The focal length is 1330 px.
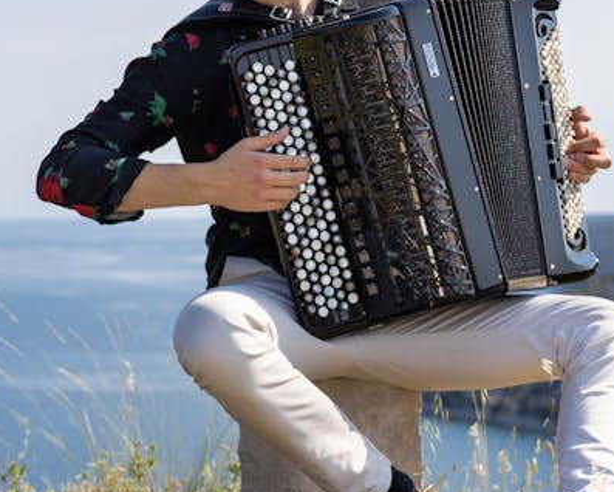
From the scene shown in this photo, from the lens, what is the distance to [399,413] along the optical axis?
12.6 feet

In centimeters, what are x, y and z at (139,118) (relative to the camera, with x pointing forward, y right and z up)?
(363, -46, 35)

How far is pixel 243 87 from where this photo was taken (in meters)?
3.30

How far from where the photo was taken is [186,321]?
329 centimetres

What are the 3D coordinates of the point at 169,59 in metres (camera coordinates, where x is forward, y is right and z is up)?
(3.67, -0.38, 0.52)

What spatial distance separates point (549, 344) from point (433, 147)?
1.95 ft

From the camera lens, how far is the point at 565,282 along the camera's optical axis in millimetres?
3553

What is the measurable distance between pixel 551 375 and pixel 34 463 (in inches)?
80.2

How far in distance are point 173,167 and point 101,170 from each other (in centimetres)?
19

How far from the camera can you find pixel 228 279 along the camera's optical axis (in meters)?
3.70

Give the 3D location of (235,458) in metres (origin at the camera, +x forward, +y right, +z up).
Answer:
(4.95, -0.26, -0.79)

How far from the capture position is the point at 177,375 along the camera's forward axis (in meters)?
3.74

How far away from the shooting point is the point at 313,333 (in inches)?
135

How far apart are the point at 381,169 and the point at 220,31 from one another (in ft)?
2.30

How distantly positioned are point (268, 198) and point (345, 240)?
249mm

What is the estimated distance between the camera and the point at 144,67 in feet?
12.1

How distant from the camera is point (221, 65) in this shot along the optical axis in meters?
3.68

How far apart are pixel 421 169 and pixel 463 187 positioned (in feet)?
0.43
